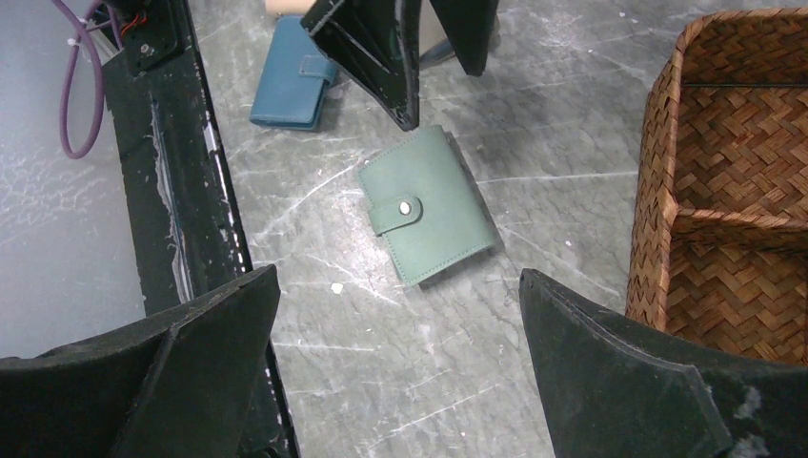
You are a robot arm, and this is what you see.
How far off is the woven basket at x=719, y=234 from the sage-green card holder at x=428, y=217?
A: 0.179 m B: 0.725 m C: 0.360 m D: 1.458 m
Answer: A
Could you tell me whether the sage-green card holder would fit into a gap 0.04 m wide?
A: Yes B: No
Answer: B
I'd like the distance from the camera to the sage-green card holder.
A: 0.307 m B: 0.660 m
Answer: A
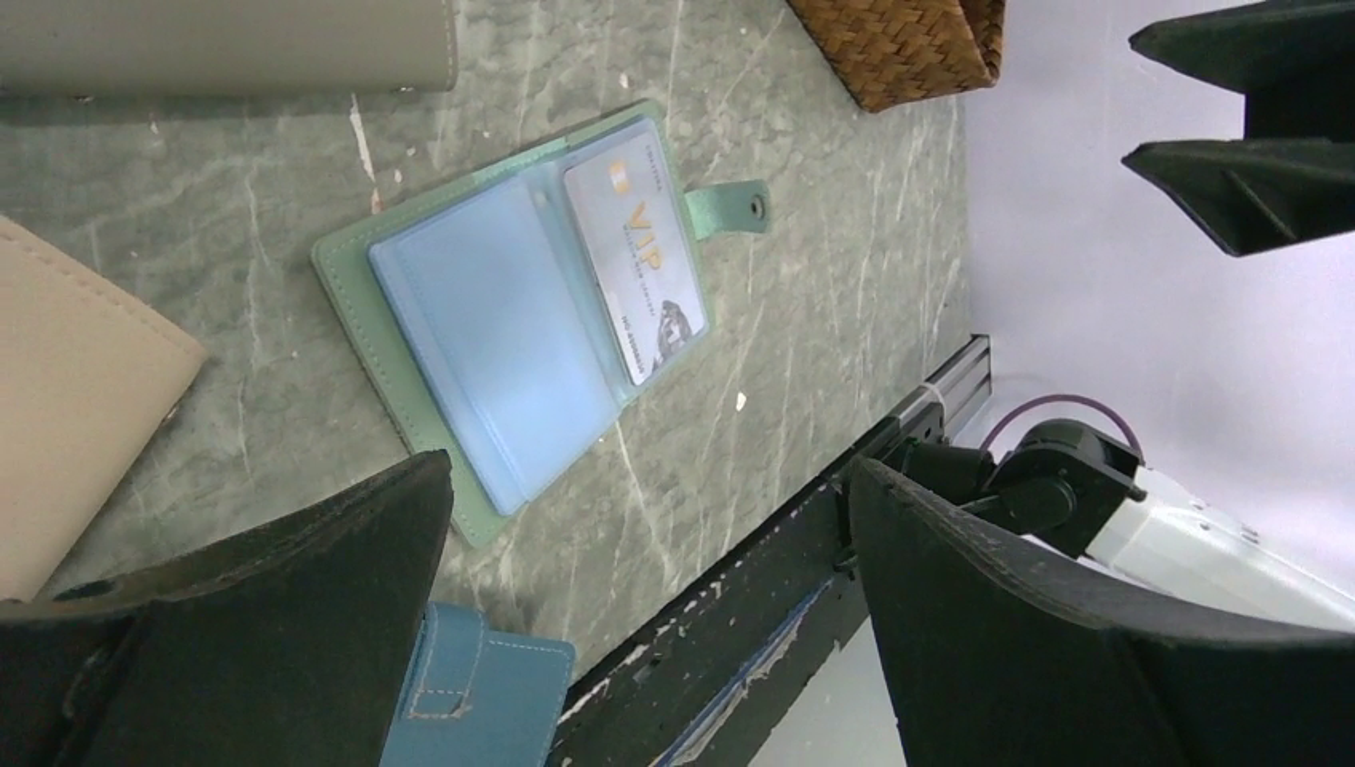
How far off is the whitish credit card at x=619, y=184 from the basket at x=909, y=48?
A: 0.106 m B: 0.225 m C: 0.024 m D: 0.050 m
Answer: B
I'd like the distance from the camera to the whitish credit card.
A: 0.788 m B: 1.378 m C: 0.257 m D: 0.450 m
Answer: C
